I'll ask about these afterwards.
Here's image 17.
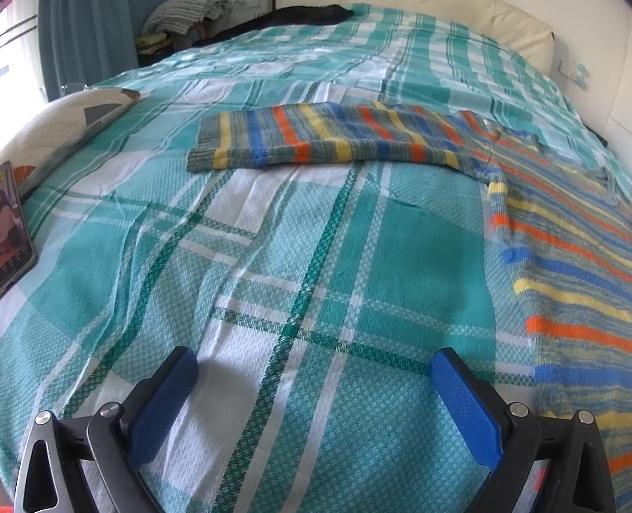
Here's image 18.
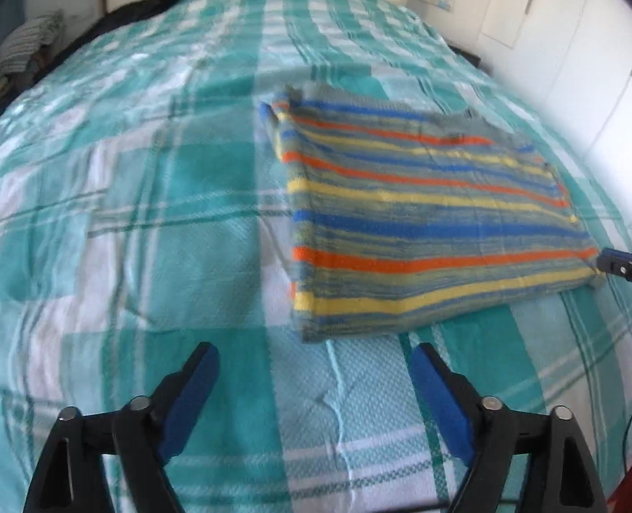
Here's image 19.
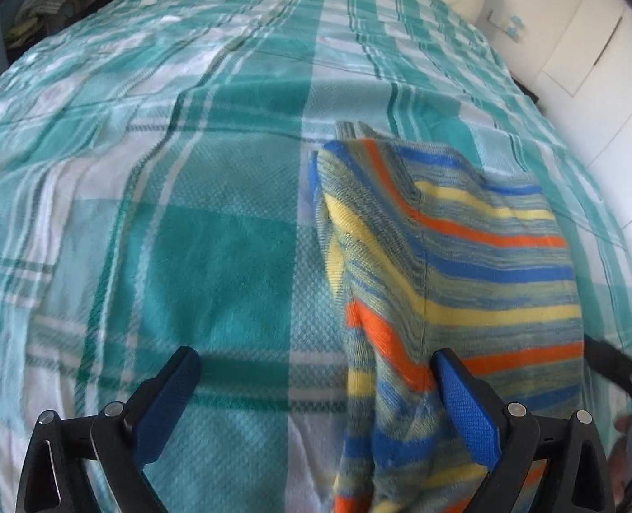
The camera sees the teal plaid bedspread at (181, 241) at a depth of 12 centimeters.
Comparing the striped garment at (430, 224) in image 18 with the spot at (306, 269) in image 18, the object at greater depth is the striped garment at (430, 224) in image 18.
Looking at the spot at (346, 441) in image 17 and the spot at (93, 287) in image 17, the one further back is the spot at (93, 287) in image 17.
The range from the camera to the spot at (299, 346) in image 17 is 10 centimeters.
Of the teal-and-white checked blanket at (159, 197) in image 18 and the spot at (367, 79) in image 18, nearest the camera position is the teal-and-white checked blanket at (159, 197) in image 18.
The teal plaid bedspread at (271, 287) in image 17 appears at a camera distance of 12 centimeters.
